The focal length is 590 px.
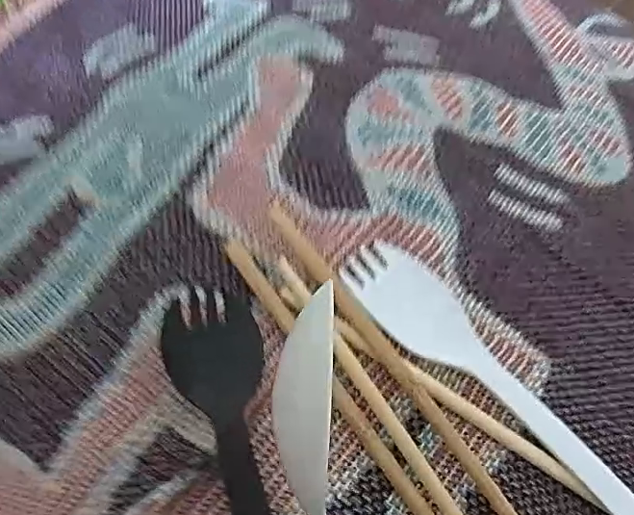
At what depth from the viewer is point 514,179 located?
0.780 feet

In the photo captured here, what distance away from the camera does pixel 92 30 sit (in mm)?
289

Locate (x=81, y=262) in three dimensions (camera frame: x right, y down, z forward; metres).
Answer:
(-0.083, -0.001, 0.200)

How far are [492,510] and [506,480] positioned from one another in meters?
0.01

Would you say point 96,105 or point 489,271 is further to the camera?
point 96,105

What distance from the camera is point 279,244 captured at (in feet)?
0.68

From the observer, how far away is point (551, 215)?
228mm

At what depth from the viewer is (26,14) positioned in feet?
0.99

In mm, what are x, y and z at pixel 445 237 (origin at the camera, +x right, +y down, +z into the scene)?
(47, -8, 215)

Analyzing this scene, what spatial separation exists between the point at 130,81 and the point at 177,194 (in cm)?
8.1

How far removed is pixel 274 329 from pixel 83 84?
16.3 centimetres

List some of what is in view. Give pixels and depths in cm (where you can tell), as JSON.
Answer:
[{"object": "white fork", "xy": [503, 377], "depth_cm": 17.8}, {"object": "white plastic spoon", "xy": [311, 397]}, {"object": "black fork", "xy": [215, 358], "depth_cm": 17.9}]

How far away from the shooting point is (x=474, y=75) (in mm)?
280

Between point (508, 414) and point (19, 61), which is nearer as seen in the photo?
point (508, 414)

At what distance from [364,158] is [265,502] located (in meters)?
0.14

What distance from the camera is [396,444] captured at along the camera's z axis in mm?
162

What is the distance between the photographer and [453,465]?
6.47 inches

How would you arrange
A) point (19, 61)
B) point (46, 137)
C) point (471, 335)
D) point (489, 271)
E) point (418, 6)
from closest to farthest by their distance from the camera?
point (471, 335)
point (489, 271)
point (46, 137)
point (19, 61)
point (418, 6)
